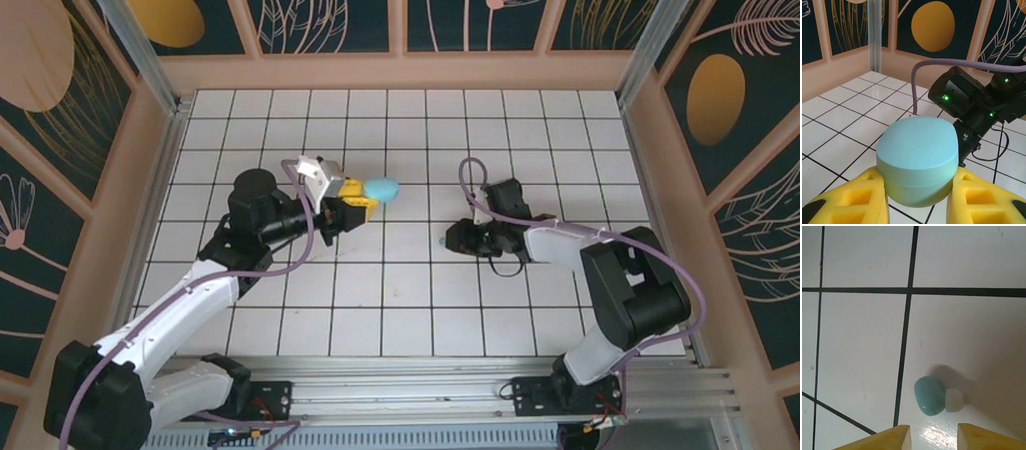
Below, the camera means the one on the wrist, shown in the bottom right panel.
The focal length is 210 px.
the teal earbud @ (x=931, y=395) axial distance ahead of gripper (metres): 0.020
in-plane offset from the tool axis to the teal earbud @ (x=931, y=395) (metres; positive means right and down): -0.001, -0.007
